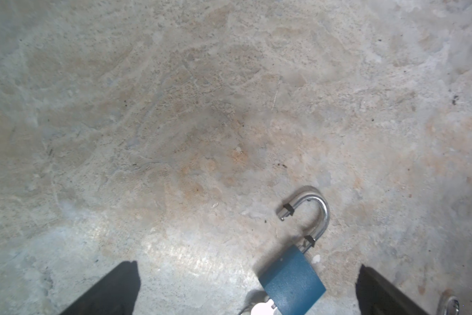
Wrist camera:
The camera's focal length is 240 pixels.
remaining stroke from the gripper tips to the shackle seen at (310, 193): 0.094 m.
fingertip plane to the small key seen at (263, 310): 0.046 m.
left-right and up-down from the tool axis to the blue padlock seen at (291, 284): 0.035 m right; 0.087 m down.
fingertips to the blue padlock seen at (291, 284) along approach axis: 0.053 m.
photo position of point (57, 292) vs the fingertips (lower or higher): Lower.
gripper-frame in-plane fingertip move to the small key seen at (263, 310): 0.014 m right; 0.105 m down.
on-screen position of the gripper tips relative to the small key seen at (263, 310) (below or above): Above.
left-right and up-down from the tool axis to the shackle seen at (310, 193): 0.053 m right; 0.039 m down.
